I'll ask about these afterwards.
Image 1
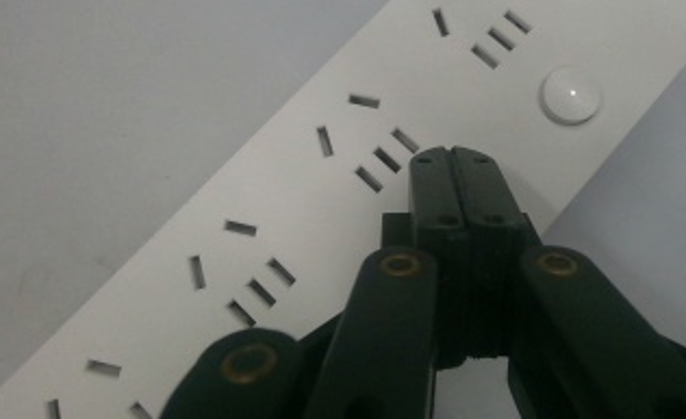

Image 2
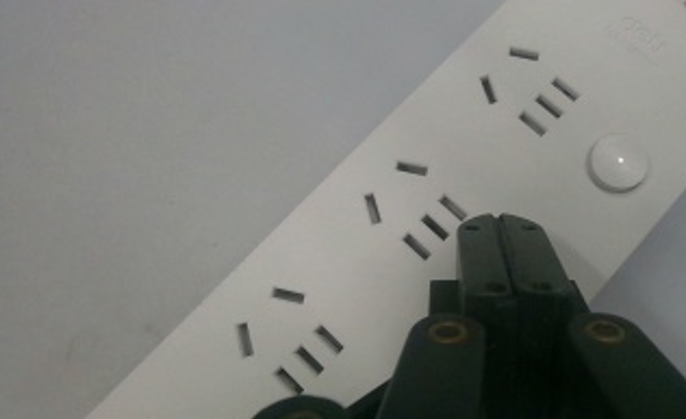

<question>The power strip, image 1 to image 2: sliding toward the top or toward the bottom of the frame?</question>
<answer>toward the bottom</answer>
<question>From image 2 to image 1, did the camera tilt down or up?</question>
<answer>down</answer>
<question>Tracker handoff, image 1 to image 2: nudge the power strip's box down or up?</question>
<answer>down</answer>
